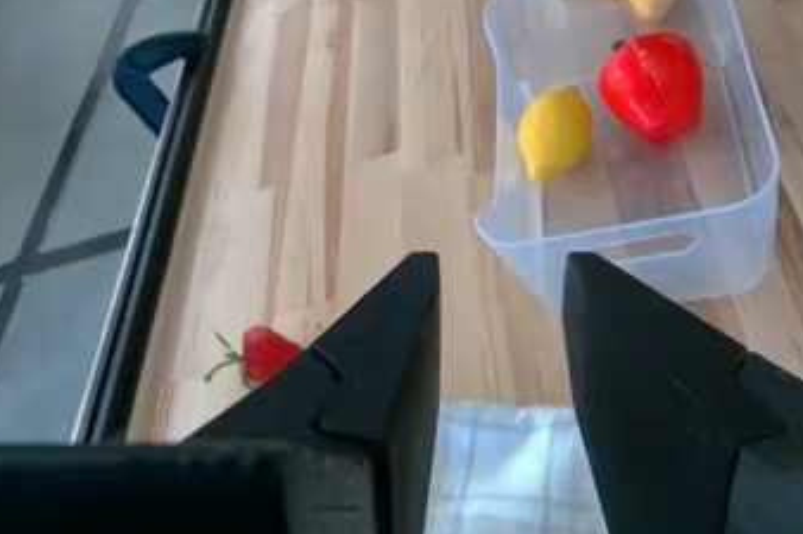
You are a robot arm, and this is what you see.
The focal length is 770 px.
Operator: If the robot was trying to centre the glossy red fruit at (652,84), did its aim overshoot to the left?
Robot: Yes.
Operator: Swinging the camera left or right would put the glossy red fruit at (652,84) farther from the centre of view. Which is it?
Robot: Left.
